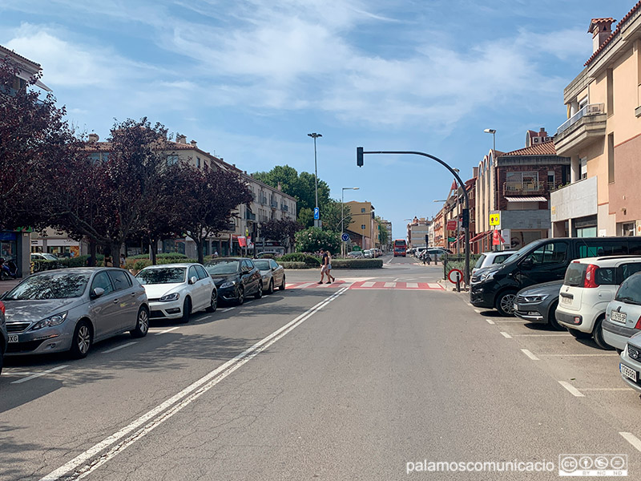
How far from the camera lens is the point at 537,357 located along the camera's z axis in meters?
9.11

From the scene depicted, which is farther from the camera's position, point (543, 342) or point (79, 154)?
point (79, 154)

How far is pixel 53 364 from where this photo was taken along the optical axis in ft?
29.3

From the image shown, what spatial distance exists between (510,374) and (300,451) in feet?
13.8

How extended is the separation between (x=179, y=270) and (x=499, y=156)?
3683 cm

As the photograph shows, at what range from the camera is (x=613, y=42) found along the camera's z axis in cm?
2248

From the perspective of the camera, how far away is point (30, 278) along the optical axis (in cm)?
1053

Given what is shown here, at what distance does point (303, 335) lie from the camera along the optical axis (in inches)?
453

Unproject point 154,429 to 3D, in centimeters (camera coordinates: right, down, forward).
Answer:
(-159, 181, 539)

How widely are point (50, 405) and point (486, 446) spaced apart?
478cm

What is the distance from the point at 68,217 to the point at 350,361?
14.2m

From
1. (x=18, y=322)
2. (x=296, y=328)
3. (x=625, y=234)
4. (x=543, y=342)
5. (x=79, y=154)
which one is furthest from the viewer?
(x=625, y=234)

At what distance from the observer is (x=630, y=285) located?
25.5ft

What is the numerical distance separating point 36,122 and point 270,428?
1093 centimetres

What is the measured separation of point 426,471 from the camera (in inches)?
169

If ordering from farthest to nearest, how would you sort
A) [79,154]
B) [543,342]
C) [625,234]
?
[625,234]
[79,154]
[543,342]

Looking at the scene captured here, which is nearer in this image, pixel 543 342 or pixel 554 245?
pixel 543 342

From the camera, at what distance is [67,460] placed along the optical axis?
4.61 meters

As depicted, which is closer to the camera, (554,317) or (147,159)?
(554,317)

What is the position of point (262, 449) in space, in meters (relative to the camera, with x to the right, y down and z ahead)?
(-0.50, 1.78, 4.80)

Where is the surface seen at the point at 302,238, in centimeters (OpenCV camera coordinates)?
(-165, -18, 5144)

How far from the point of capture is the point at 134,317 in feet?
37.0

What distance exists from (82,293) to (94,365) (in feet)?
5.33
